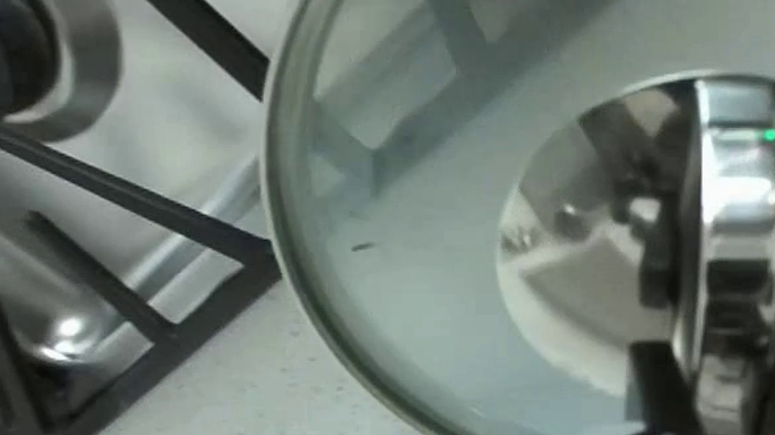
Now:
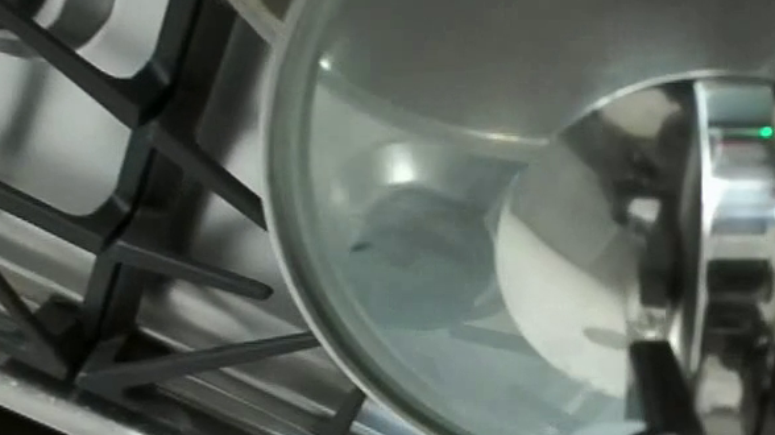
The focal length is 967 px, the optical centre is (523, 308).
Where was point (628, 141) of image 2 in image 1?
moved
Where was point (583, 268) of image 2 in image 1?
moved
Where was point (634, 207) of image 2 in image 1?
moved
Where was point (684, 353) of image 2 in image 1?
moved
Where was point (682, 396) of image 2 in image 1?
on the gripper
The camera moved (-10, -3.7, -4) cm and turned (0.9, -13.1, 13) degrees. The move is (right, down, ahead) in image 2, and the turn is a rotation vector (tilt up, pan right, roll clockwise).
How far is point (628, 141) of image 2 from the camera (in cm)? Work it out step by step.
Same point in image 1: it moved, so can't triangulate
Estimated depth ~ 16.9 cm
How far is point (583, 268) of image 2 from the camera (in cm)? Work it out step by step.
Same point in image 1: it moved, so can't triangulate
Estimated depth ~ 18.1 cm
